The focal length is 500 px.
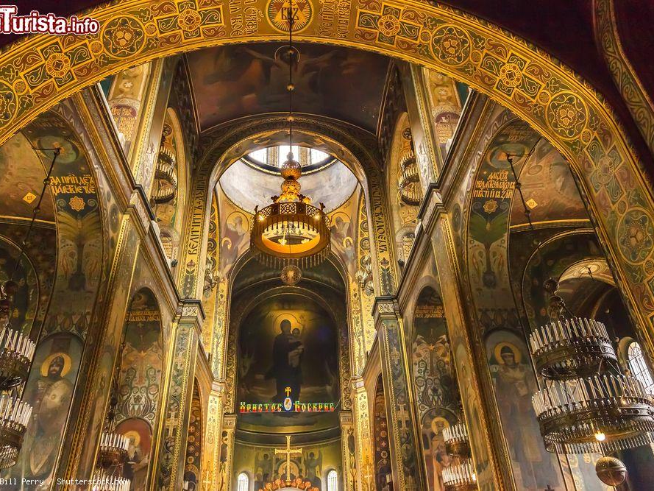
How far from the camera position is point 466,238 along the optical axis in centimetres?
695

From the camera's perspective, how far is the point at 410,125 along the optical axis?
9741 mm

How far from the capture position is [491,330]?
6552 mm

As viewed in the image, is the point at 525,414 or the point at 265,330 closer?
the point at 525,414

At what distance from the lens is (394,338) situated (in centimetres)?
1018

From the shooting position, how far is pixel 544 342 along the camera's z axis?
5.45 m

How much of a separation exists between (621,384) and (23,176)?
8153mm

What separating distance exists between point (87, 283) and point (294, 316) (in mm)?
15916

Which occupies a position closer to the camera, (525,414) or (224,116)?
(525,414)

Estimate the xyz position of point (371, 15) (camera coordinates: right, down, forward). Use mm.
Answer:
(411, -2108, 4592)

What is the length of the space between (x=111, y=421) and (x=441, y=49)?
714 centimetres

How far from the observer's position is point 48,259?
780cm

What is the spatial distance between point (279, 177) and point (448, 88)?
10.6 metres

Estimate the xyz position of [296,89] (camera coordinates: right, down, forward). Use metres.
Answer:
(-0.75, -3.86, 12.35)

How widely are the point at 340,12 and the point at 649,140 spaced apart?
9.15ft

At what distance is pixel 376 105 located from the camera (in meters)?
12.4

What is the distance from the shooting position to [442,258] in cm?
744

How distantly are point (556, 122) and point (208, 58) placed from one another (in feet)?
29.4

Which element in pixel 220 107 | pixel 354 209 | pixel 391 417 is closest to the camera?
pixel 391 417

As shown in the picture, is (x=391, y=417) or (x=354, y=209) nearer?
(x=391, y=417)

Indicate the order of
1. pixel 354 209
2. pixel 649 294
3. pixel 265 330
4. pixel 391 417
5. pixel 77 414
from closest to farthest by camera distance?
pixel 649 294 → pixel 77 414 → pixel 391 417 → pixel 354 209 → pixel 265 330

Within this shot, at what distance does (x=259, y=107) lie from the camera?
41.9 feet

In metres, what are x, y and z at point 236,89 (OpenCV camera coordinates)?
(-2.22, -3.82, 12.17)
